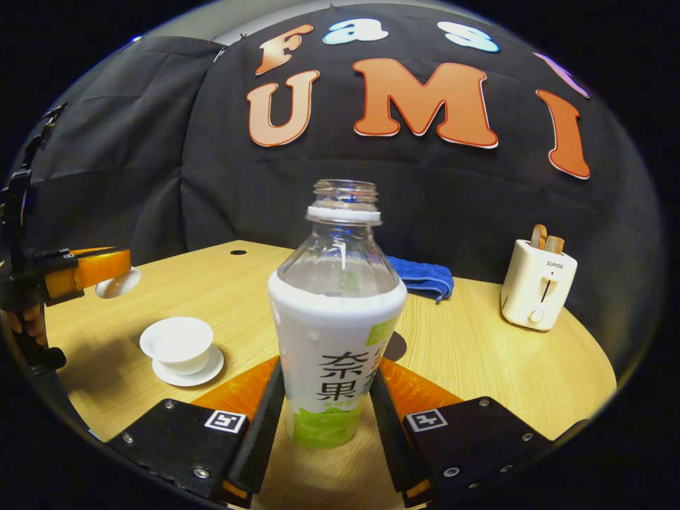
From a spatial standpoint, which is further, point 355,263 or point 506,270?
point 506,270

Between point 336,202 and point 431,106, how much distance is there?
0.563 metres

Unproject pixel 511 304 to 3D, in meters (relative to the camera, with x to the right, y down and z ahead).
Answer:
(0.329, 0.101, 0.335)

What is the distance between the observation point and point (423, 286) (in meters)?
0.438

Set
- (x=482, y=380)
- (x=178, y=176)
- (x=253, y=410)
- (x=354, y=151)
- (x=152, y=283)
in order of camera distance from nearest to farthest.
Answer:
1. (x=253, y=410)
2. (x=482, y=380)
3. (x=152, y=283)
4. (x=354, y=151)
5. (x=178, y=176)

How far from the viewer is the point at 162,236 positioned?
0.749 m

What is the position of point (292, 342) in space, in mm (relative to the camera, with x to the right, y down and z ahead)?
(-20, 42, 88)

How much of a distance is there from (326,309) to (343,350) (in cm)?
2.3

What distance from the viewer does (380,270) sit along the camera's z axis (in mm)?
90

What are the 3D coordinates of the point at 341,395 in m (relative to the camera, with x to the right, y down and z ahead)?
(0.002, 0.081, 0.096)

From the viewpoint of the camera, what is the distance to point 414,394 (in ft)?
0.290

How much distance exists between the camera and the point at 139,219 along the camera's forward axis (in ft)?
2.251

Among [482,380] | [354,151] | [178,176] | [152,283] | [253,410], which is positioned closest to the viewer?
[253,410]

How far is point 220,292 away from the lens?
0.408 meters

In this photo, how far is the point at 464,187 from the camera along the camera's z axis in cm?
47.0

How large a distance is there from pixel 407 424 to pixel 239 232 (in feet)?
2.799

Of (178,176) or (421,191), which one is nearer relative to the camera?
(421,191)

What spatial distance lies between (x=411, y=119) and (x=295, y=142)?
1.122 ft

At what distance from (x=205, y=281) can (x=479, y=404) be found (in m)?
0.535

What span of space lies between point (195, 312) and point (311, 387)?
33.5cm

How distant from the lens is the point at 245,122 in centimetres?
62.3

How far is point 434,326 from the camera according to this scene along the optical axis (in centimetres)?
32.7

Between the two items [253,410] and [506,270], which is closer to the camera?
[253,410]
